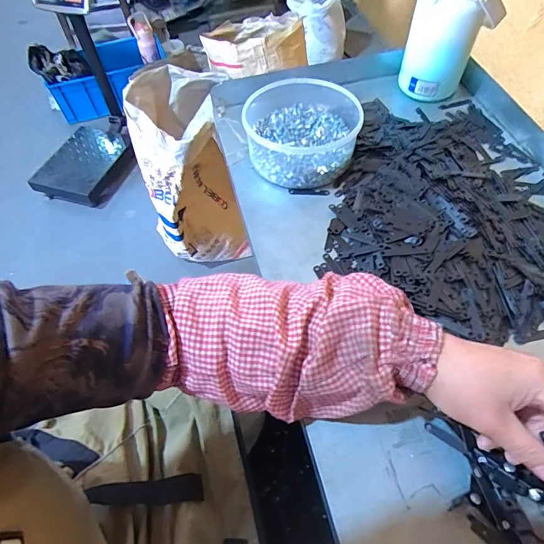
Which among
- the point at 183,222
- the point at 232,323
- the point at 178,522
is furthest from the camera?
the point at 183,222

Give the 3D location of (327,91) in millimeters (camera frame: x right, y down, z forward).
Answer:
(77, -251, 533)

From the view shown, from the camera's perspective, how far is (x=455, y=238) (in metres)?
0.419

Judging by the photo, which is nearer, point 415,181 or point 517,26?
point 415,181

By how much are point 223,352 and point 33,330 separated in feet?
0.440

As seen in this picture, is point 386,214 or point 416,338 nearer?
point 416,338

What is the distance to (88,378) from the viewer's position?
10.55 inches

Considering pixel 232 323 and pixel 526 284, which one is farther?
pixel 526 284

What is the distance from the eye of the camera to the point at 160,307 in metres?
0.318

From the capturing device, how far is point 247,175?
52.1cm

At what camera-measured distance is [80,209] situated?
1.652m

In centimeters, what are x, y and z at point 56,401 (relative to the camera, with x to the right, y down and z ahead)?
(-14.6, 8.8, 26.0)

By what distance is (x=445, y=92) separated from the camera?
23.09 inches

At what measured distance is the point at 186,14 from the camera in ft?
8.020

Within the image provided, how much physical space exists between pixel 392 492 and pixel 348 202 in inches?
12.23

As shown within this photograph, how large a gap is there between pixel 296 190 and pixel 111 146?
1546mm

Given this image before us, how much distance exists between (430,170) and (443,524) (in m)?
0.380

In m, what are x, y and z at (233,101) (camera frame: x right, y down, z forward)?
(-0.061, -0.267, 0.600)

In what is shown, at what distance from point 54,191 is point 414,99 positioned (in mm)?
1524

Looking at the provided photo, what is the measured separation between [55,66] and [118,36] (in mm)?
503

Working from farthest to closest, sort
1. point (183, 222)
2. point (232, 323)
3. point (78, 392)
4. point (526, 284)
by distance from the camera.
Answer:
point (183, 222)
point (526, 284)
point (232, 323)
point (78, 392)

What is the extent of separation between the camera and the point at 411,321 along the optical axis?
0.971 feet

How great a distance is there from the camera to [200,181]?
130.7 cm
